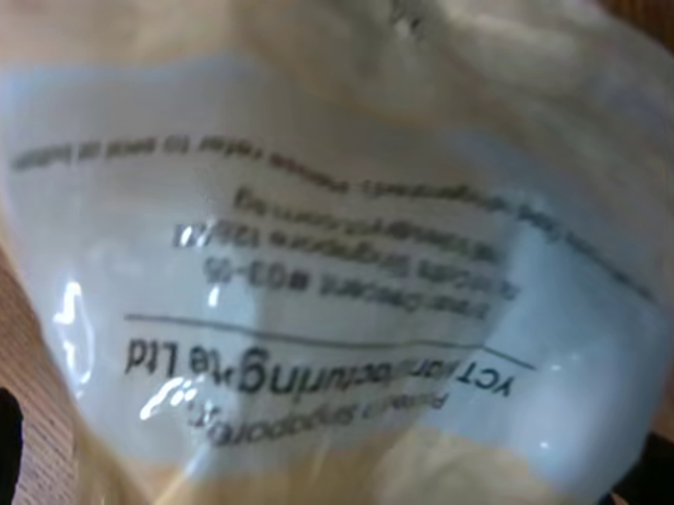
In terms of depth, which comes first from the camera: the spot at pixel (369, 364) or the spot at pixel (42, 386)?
The spot at pixel (369, 364)

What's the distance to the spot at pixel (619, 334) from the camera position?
50 millimetres

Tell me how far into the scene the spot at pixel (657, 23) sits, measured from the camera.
88 millimetres

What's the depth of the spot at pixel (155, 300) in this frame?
33 millimetres

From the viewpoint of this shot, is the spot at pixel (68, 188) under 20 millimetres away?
No

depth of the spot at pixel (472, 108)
51 millimetres

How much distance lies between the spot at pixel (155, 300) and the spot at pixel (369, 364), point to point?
18 millimetres

